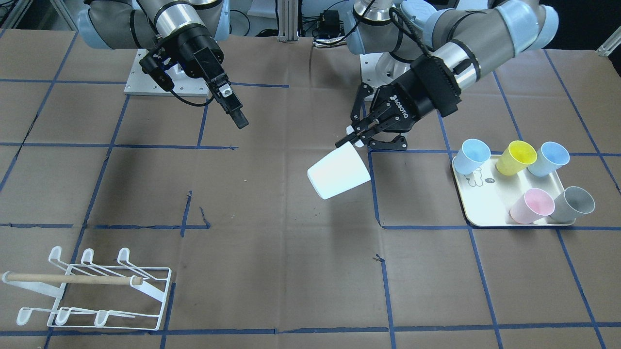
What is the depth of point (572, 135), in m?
1.05
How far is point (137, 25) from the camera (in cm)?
66.5
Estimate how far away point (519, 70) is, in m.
1.18
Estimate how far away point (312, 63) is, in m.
1.14
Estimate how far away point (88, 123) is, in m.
0.98
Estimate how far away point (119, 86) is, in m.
1.06
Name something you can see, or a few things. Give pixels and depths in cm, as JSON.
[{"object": "grey ikea cup", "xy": [574, 202], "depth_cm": 88.1}, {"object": "pink ikea cup", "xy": [535, 204], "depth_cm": 87.4}, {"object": "white wire cup rack", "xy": [143, 306], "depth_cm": 74.5}]
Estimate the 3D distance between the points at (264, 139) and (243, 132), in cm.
6.5
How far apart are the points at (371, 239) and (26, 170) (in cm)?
92.8
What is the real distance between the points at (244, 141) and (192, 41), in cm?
43.8
